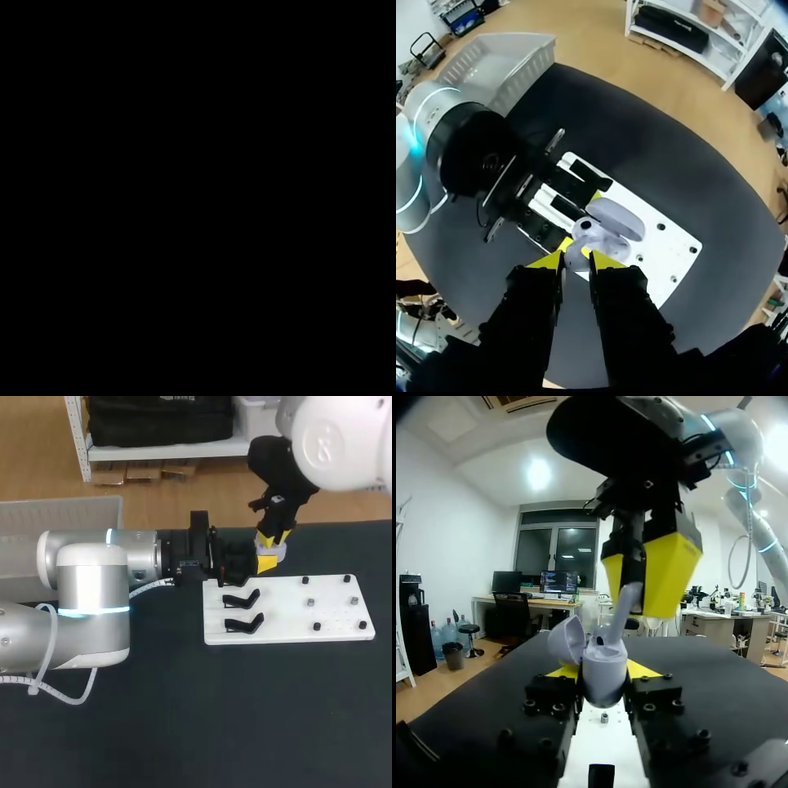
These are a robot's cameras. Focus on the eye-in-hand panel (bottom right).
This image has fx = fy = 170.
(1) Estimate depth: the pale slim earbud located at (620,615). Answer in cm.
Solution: 8.1 cm
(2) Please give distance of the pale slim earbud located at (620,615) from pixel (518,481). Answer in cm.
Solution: 283.2 cm
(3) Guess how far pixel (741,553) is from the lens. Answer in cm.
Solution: 243.1 cm
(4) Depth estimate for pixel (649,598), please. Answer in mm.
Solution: 72 mm
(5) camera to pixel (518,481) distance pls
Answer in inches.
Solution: 80.3 in
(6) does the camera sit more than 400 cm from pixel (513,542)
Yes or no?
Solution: no
